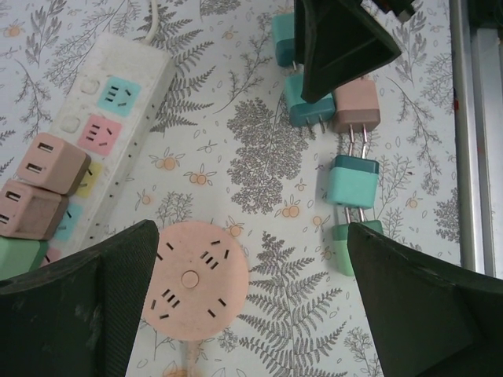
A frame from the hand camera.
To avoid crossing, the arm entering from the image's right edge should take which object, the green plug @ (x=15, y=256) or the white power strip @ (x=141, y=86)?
The white power strip.
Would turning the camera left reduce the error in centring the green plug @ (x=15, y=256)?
Yes.
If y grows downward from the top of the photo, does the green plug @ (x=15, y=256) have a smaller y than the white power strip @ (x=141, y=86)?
No.
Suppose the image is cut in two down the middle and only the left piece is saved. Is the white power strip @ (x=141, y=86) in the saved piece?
Yes.
